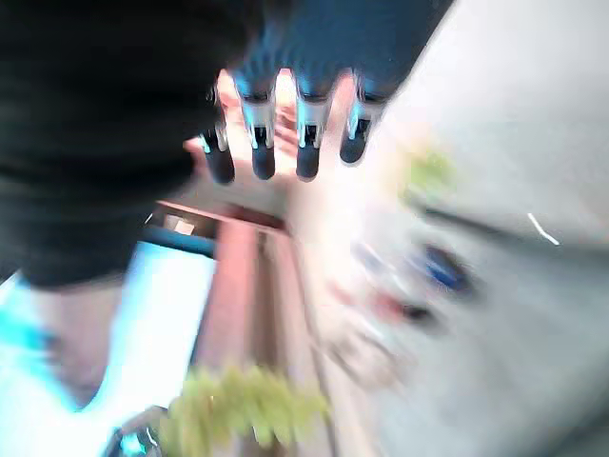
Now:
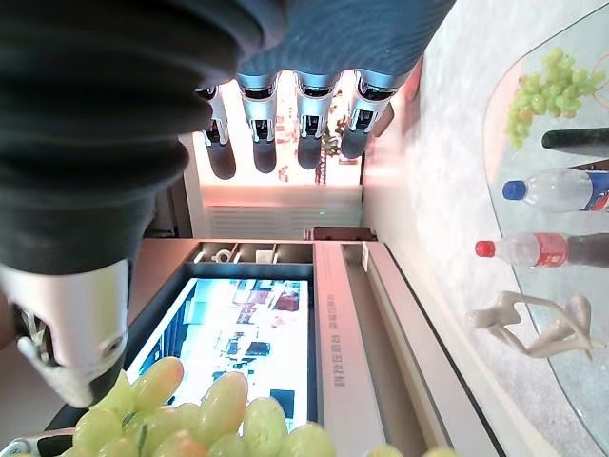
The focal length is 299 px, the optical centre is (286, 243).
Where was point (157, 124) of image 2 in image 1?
on the gripper
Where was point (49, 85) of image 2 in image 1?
on the gripper
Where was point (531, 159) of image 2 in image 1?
[398, 204]
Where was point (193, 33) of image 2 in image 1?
on the gripper
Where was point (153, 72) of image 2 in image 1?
on the gripper
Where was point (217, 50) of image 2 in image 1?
on the gripper
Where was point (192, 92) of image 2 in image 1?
on the gripper
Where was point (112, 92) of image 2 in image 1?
on the gripper
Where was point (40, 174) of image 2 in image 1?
on the gripper
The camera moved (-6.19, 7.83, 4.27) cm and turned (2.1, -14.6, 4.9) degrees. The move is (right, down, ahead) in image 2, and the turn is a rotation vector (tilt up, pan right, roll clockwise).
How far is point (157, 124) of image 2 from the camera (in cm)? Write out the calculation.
In image 1: it moves with the camera, so can't triangulate
Depth by eye ~ 5.1 cm
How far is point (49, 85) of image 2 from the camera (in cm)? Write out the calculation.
In image 1: it moves with the camera, so can't triangulate
Depth by eye ~ 3.7 cm
